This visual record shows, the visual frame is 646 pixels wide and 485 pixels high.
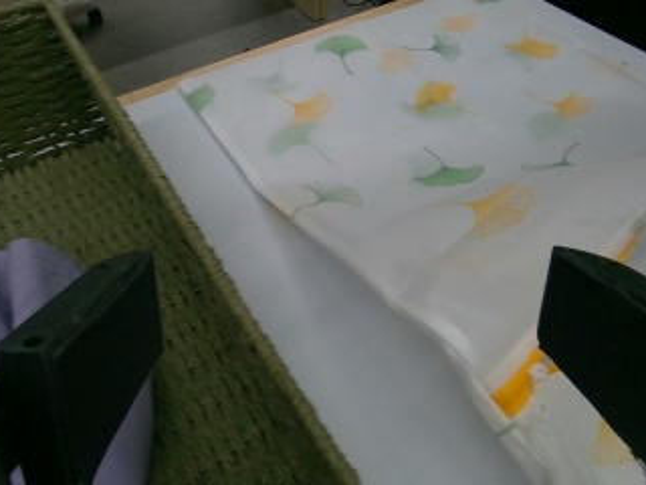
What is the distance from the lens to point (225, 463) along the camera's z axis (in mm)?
227

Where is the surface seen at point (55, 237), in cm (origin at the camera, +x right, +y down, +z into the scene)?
(-19.4, -0.4, 30.7)

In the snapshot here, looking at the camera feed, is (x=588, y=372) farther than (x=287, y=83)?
No

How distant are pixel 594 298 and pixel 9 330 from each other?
237 millimetres

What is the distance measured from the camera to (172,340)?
10.47 inches

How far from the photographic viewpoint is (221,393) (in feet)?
0.814

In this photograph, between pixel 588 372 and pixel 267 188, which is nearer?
pixel 588 372

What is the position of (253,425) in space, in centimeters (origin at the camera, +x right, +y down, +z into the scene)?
(-3.8, 10.0, 23.8)

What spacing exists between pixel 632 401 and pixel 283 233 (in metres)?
0.261

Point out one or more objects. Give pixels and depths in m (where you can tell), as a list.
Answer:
- basket (208, 304)
- bag (481, 132): 0.392 m

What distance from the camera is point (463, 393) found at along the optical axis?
0.257 metres

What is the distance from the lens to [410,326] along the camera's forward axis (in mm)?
281

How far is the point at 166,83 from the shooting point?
0.425m

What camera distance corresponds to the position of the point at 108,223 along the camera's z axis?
31.5 centimetres

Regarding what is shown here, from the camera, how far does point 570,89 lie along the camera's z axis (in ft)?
1.419

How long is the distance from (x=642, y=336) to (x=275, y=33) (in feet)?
5.804

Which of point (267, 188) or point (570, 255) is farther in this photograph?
point (267, 188)

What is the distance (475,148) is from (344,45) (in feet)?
0.615
